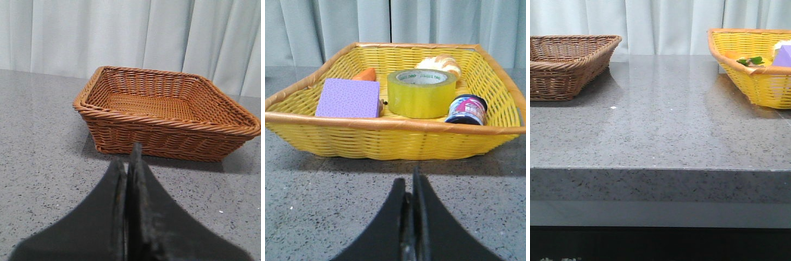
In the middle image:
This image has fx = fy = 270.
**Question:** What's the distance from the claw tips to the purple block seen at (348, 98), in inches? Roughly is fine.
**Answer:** 7 in

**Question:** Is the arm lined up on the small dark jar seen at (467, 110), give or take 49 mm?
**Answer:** No

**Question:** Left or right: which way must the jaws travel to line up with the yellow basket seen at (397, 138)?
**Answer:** Left

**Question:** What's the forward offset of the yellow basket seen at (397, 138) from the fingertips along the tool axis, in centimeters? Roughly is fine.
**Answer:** 14 cm

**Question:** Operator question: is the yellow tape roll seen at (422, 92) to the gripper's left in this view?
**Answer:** No

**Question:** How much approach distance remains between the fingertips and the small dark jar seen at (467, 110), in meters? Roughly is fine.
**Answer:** 0.19 m

